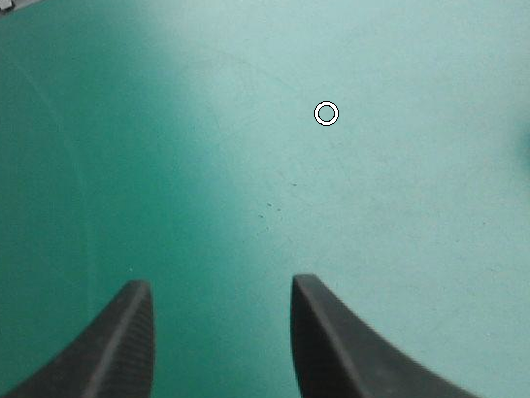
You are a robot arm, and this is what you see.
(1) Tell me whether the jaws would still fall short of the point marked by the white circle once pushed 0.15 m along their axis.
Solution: Yes
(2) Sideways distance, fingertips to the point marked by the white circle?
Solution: Right: 0.107 m
